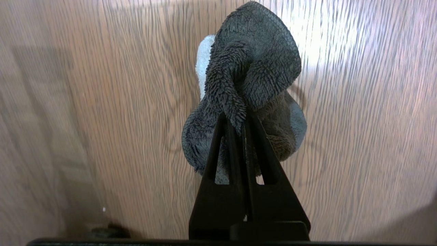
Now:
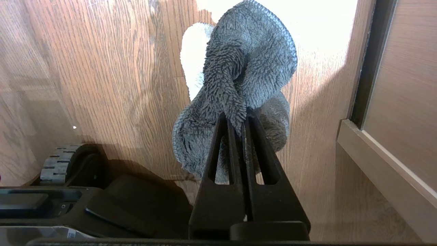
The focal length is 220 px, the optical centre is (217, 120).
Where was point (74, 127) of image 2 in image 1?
[104, 209]
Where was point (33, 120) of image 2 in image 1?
[68, 196]
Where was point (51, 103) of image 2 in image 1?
[85, 185]
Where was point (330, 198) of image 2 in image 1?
out of view
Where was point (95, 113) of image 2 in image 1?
[125, 201]
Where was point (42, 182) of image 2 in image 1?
out of view
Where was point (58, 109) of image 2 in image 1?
[91, 191]
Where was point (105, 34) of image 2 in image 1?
[143, 134]
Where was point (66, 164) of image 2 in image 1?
out of view
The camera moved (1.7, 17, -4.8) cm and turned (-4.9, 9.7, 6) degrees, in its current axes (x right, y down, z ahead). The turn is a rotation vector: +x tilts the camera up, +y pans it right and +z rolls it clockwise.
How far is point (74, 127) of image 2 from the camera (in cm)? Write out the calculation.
In image 1: (104, 209)
Lens distortion: small
Corrected for the turn = (104, 209) rotated by (4.9, -9.7, -6) degrees = (67, 210)
Disparity in y = 210 - 127 = 83 px
Pixels from centre = 210 - 120 = 90 px
Depth = (focal length · move down - pixels from centre · move ahead) / disparity = (220 · 17 - 90 · (-4.8)) / 83 = (3740 - (-432)) / 83 = 4172 / 83 = 50.3 cm
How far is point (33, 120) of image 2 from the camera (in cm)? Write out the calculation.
In image 1: (68, 196)
Lens distortion: small
Corrected for the turn = (68, 196) rotated by (4.9, -9.7, -6) degrees = (22, 203)
Disparity in y = 203 - 120 = 83 px
Pixels from centre = 203 - 120 = 83 px
Depth = (focal length · move down - pixels from centre · move ahead) / disparity = (220 · 17 - 83 · (-4.8)) / 83 = (3740 - (-398.4)) / 83 = 4138.4 / 83 = 49.9 cm
